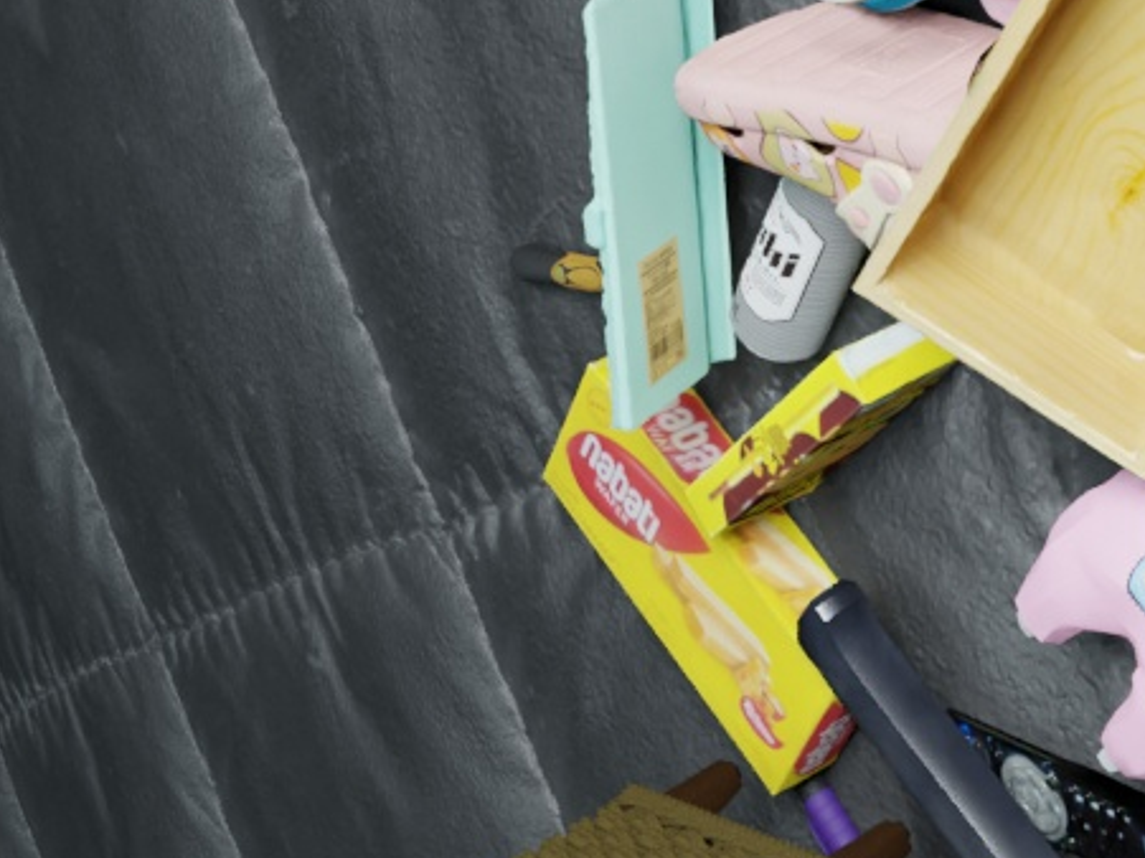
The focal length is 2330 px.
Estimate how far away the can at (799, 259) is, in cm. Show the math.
Edge pixels: (830, 199), (758, 357)
Actual size ≈ 7.2 cm
Size in the image = sqrt((830 - 758)^2 + (357 - 199)^2) = 174 px
Depth = focal length * actual size / size in the image = 2330 * 7.2 / 174 = 96.4 cm
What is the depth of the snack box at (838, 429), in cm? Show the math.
Edge pixels: (702, 526), (920, 333)
Actual size ≈ 12.3 cm
Size in the image = sqrt((920 - 702)^2 + (526 - 333)^2) = 291 px
Depth = focal length * actual size / size in the image = 2330 * 12.3 / 291 = 98.5 cm
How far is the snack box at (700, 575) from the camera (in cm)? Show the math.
Edge pixels: (581, 376), (846, 747)
Actual size ≈ 21.3 cm
Size in the image = sqrt((846 - 581)^2 + (747 - 376)^2) = 456 px
Depth = focal length * actual size / size in the image = 2330 * 21.3 / 456 = 108.8 cm
